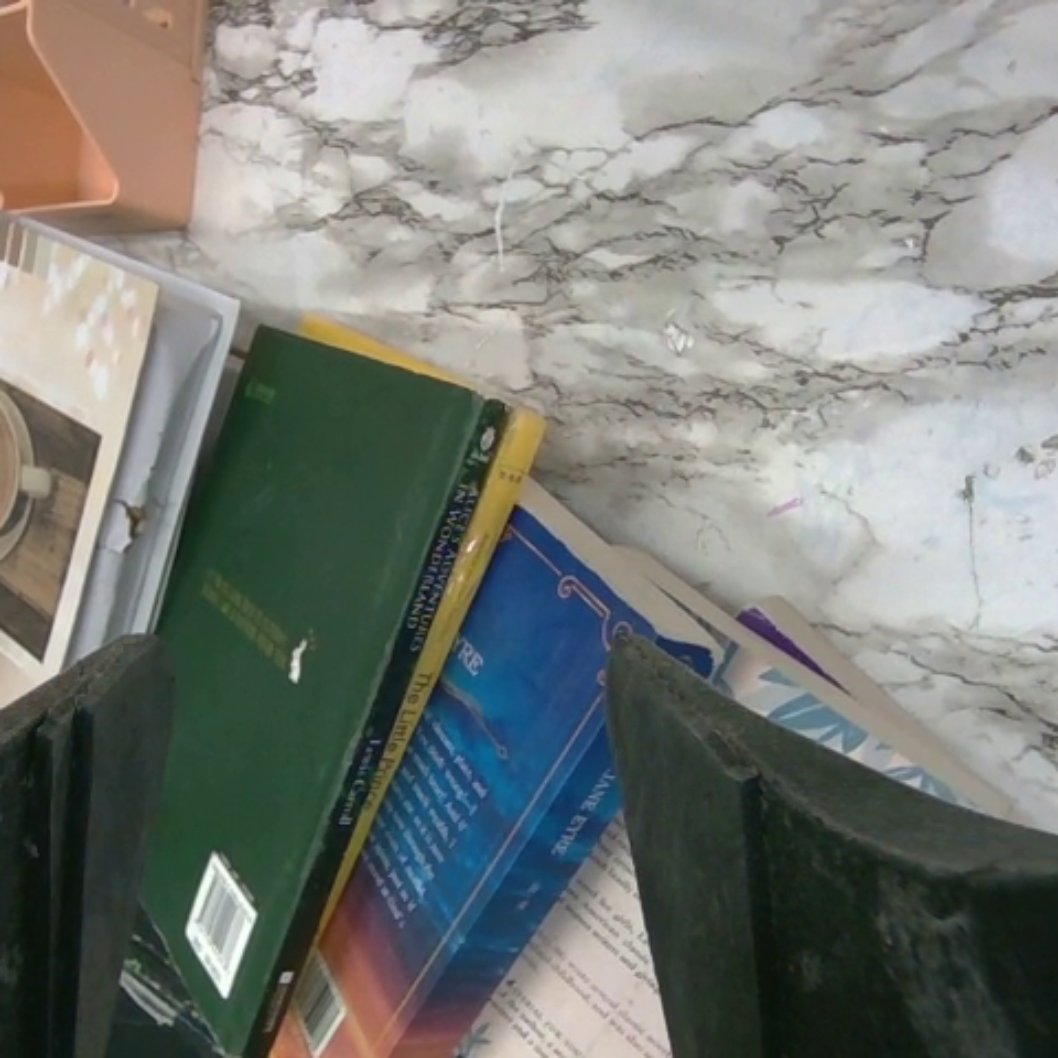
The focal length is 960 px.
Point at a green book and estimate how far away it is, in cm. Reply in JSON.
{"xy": [355, 439], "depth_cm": 30.7}
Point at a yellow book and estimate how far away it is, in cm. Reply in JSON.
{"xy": [512, 461], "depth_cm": 27.8}
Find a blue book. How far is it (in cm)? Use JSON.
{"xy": [499, 810], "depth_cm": 26.4}
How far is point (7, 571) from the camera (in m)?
0.381
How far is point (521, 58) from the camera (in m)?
0.346
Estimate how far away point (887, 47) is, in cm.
28.0
